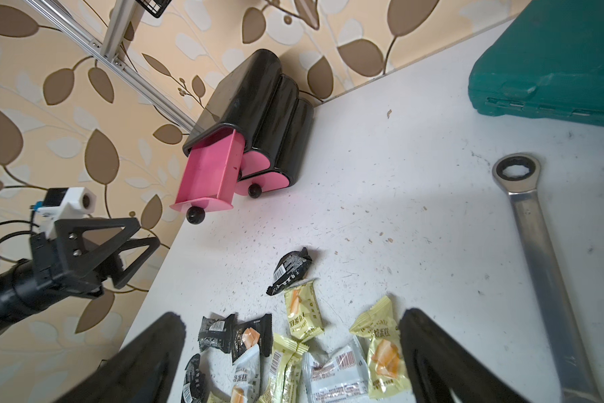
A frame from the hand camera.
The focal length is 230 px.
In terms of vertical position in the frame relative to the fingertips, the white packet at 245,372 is further down.
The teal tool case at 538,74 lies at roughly 21 centimeters from the camera.
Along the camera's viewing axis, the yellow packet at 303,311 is 30 centimeters out.
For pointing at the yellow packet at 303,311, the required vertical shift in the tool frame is down.
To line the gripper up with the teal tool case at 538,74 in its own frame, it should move 24 centimeters to the right and 9 centimeters up.
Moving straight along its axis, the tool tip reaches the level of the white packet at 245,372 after 11 centimeters.
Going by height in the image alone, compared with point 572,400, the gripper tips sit higher.
